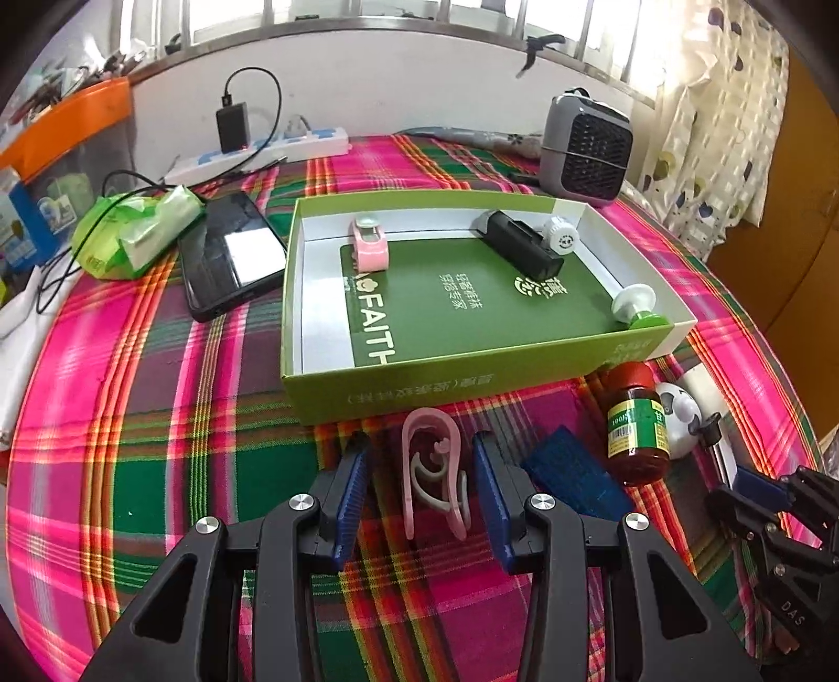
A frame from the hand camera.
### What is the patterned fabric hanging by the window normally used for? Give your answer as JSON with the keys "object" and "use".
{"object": "curtain", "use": "covering a window to block light and give privacy"}

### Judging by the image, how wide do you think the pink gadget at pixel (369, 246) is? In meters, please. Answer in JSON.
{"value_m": 0.020}

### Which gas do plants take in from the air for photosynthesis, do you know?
Carbon dioxide

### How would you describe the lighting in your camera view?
The scene is brightly lit by daylight coming through the window at the back.

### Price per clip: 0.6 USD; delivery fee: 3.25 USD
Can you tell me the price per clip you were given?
0.6 USD

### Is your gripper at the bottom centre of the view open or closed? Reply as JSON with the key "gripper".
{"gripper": "open"}

